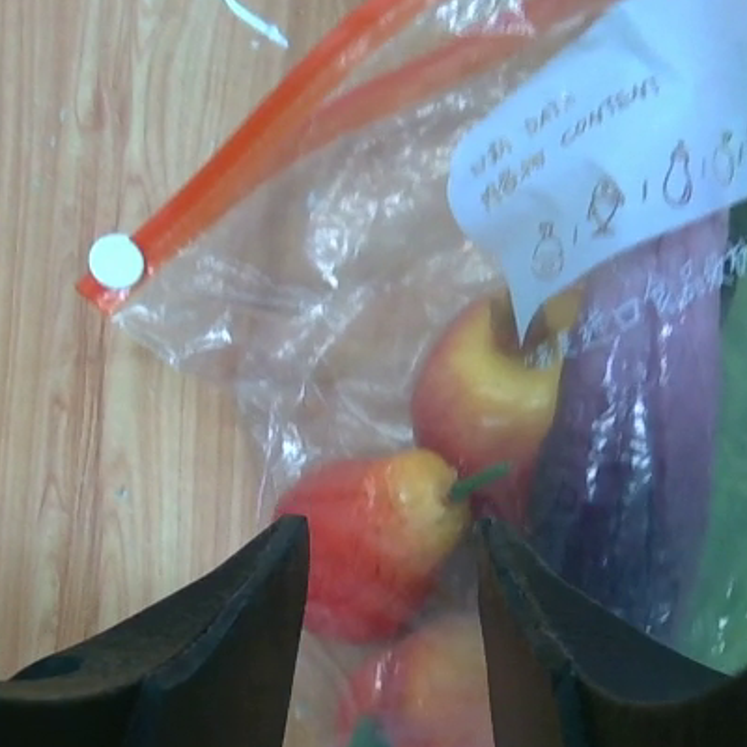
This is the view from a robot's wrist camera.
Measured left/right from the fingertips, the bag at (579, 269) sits four centimetres right.
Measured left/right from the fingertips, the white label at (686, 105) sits six centimetres right.
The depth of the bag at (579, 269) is sixteen centimetres.
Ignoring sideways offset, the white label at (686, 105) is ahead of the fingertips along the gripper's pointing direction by eight centimetres.
